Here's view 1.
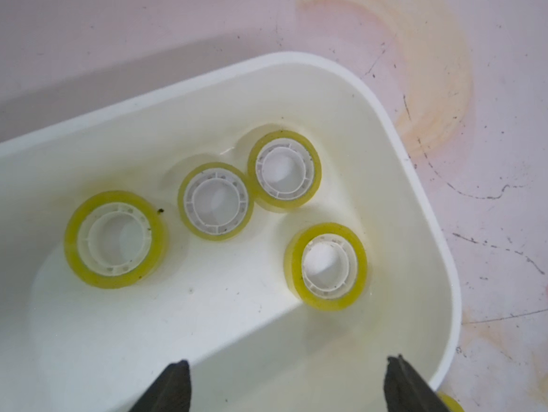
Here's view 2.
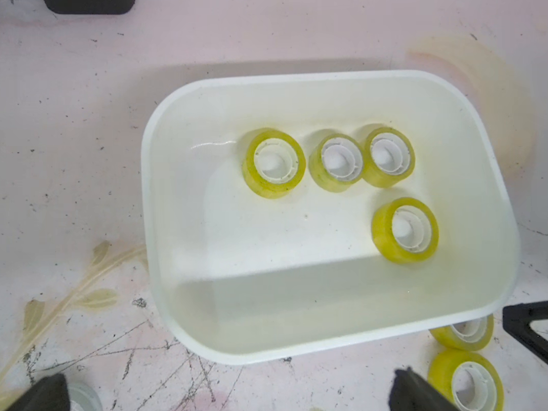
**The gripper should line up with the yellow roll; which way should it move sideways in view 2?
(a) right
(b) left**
a

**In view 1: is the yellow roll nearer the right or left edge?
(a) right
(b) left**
b

